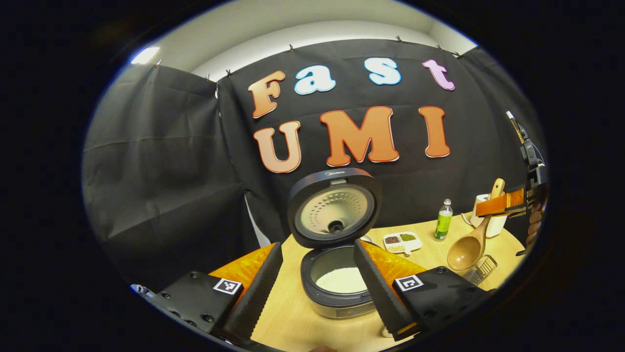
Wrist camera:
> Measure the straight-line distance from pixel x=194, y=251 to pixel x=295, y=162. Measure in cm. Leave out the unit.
79.2
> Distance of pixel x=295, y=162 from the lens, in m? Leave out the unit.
0.851
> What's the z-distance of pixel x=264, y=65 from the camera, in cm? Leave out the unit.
78.7
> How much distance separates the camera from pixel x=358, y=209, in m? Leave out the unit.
0.378
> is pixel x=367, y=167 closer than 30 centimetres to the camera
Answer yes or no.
no
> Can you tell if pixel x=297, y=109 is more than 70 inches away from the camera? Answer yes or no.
no
